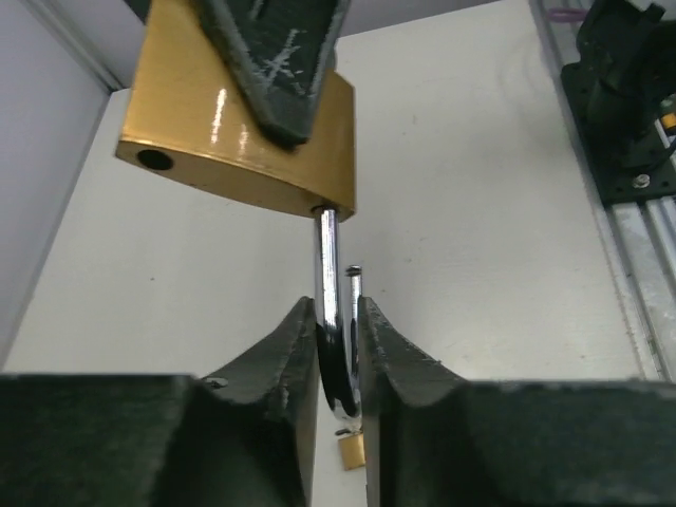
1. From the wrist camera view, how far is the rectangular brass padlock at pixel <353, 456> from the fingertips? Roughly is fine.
26 centimeters
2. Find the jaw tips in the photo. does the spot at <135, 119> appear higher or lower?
higher
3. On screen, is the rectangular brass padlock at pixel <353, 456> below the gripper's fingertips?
yes
